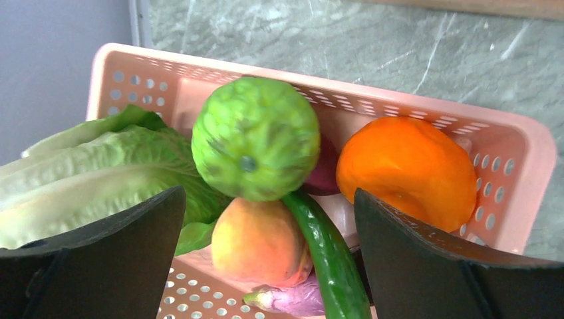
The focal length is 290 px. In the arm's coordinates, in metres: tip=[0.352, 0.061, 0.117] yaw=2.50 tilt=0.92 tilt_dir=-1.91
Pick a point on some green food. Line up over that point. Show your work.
Green food: pixel (341, 287)
Where the gripper would land: (276, 192)
Offset right in the picture ≈ 0.032 m
Offset up in the picture ≈ -0.061 m
Picture right, in the arm's axes = (cos(yaw), sin(yaw)) = (cos(2.50), sin(2.50)) = (-0.801, 0.598)
Picture up, in the arm's axes = (-sin(yaw), cos(yaw)) = (-0.598, -0.801)
Move = offset right × picture right + offset up × picture up = 0.032 × (-0.801, 0.598) + (-0.061) × (-0.598, -0.801) = (0.011, 0.068) m
Target = tip + move = (0.352, 0.061) + (0.011, 0.068) = (0.363, 0.129) m
Length of the move = √(0.011² + 0.068²) = 0.069 m
Lined up before moving (within 0.02 m)? 0.069 ≥ 0.02, so no
